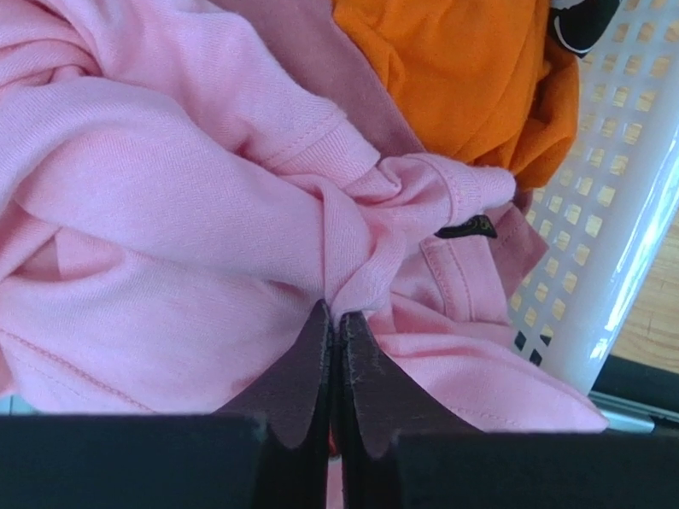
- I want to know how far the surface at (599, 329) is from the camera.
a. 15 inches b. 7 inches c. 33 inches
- b. 7 inches
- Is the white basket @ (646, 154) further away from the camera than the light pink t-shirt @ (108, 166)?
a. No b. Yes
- b. Yes
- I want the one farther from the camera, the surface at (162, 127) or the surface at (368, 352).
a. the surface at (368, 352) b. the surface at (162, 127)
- b. the surface at (162, 127)
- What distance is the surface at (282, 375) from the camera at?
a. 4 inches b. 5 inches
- a. 4 inches
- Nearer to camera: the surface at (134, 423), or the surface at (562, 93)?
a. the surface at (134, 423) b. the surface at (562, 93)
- a. the surface at (134, 423)
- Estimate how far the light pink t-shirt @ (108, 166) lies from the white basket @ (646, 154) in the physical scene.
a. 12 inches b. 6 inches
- b. 6 inches
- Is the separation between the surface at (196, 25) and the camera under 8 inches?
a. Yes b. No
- a. Yes
